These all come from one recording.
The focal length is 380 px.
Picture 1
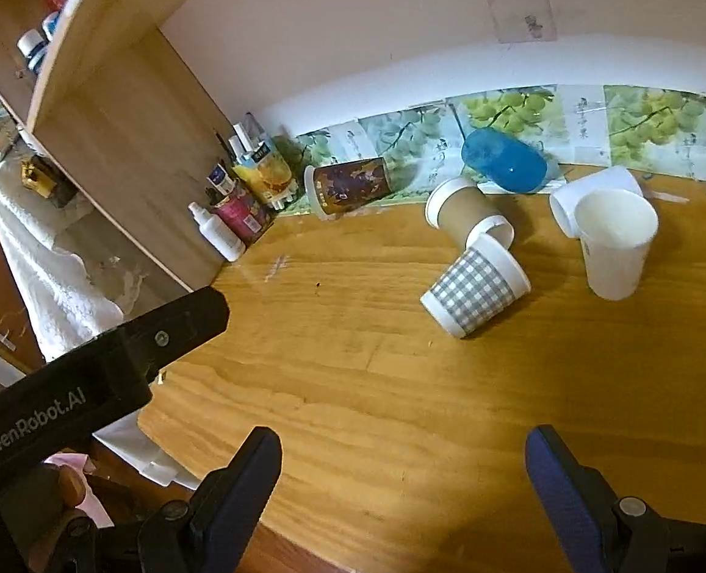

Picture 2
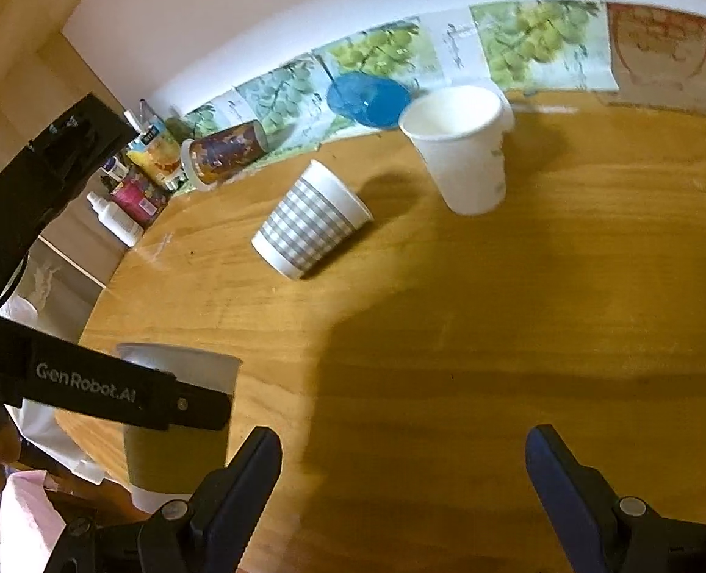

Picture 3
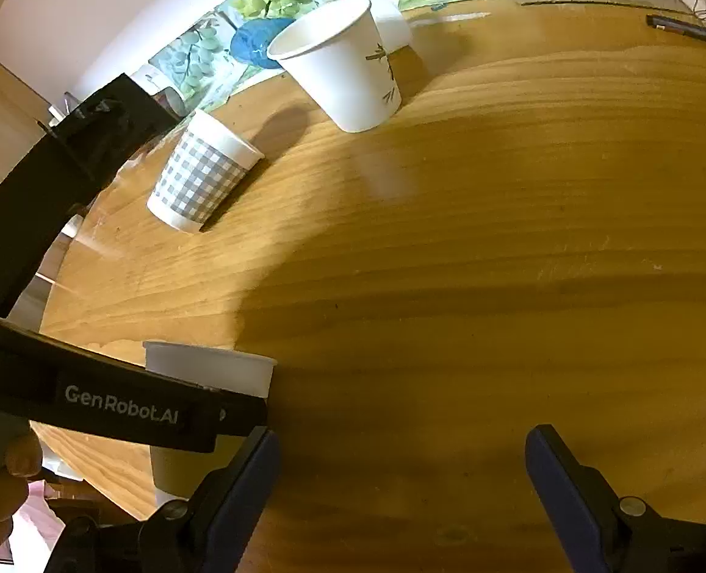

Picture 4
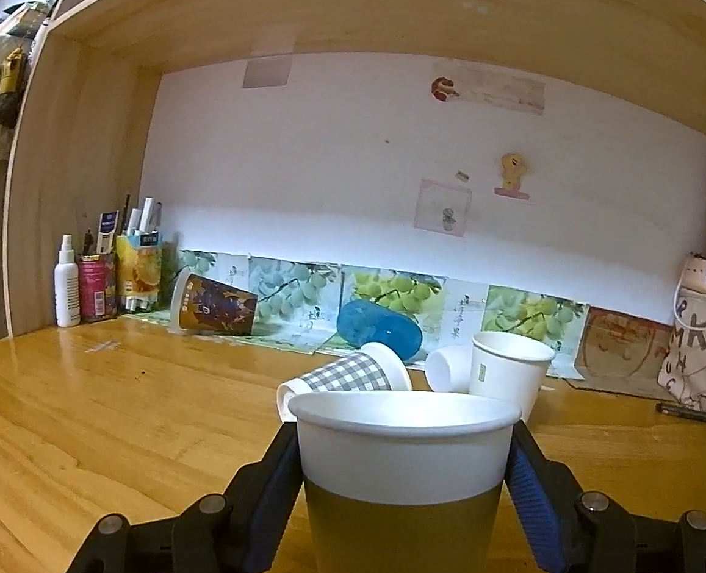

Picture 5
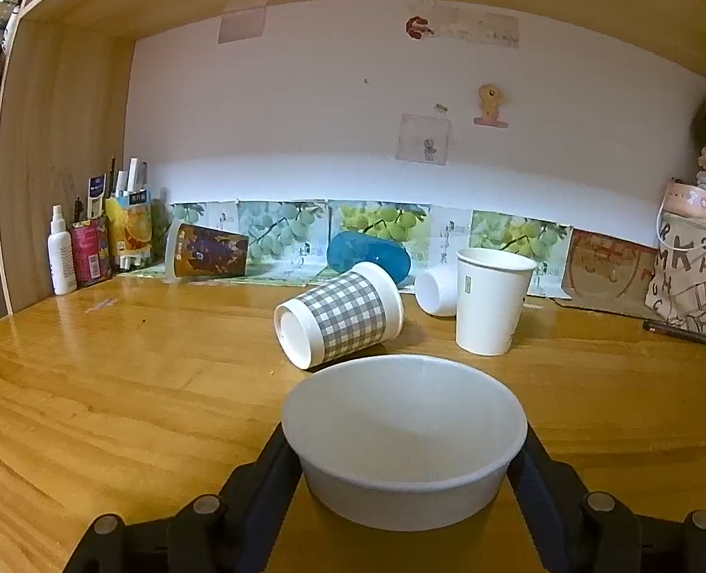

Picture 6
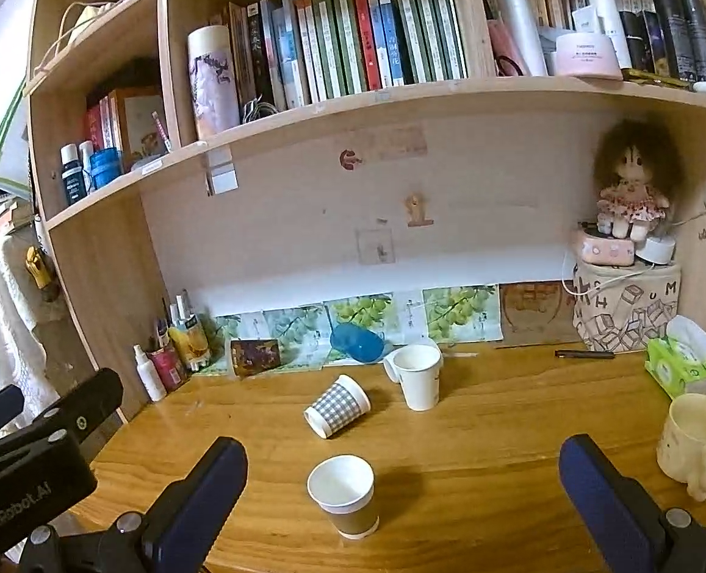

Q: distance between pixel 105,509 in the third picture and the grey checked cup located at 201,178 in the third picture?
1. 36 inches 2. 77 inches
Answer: 2
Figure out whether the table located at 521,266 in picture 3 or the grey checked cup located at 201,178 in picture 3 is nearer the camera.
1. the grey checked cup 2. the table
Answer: 2
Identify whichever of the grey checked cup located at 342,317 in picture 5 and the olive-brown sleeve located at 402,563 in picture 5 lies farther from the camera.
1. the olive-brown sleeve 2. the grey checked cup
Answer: 2
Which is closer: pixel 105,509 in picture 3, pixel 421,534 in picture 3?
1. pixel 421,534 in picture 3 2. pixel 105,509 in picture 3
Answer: 1
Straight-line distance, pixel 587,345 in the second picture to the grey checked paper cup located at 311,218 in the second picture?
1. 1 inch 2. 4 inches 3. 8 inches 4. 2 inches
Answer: 3
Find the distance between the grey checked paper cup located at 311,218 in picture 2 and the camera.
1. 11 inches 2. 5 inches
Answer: 1
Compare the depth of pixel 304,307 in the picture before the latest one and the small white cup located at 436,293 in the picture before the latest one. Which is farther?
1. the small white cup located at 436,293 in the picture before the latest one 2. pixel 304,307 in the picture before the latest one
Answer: 1
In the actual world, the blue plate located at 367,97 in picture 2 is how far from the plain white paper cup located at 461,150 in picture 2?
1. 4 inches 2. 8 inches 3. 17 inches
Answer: 2
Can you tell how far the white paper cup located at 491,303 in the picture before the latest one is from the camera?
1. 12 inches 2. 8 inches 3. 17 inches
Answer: 1
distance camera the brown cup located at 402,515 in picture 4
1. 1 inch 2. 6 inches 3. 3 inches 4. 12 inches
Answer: 3
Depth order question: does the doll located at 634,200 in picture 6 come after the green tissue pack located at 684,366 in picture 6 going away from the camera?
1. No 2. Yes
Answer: 2
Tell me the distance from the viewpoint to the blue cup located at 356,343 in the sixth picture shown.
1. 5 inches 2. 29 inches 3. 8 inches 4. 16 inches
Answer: 2
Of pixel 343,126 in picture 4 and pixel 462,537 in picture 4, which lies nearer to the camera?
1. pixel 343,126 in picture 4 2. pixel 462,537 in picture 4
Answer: 2
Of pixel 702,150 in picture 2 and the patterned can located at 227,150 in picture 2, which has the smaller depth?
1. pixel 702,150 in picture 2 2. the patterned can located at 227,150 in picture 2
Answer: 1
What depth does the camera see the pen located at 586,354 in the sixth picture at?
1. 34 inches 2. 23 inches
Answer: 2
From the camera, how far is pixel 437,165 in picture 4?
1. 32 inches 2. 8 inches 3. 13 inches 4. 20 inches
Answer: 4
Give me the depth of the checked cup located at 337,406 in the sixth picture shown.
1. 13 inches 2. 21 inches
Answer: 2
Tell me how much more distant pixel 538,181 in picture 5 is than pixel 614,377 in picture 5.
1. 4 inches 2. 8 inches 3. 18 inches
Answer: 2
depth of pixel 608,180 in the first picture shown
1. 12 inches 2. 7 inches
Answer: 1
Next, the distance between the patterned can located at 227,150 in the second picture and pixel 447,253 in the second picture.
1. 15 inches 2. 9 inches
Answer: 1
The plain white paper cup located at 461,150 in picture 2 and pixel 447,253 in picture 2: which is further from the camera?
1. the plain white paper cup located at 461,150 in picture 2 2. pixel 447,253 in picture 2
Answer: 2
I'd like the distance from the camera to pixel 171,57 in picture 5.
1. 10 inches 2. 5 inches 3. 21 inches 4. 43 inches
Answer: 3
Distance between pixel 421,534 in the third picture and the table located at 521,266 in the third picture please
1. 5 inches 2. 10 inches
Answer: 1
